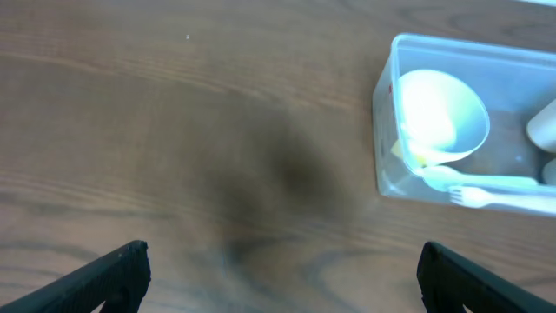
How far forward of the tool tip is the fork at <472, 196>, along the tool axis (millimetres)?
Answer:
Moving straight along its axis, the tool tip reaches the level of the fork at <472, 196> after 188 mm.
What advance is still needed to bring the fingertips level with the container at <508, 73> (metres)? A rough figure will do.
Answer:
Depth-wise, along the approach, the container at <508, 73> lies in front of the fingers by 0.30 m.
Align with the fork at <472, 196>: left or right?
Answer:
The fork at <472, 196> is positioned to the gripper's right.
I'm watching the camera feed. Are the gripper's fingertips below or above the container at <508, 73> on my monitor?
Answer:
The gripper's fingertips appear below the container at <508, 73> in the photo.
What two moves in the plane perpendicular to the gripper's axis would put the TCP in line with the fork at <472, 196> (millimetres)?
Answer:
Aligning the claw with the fork at <472, 196> in the gripper's frame takes 212 mm to the right and 104 mm down.
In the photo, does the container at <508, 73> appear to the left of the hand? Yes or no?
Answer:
No
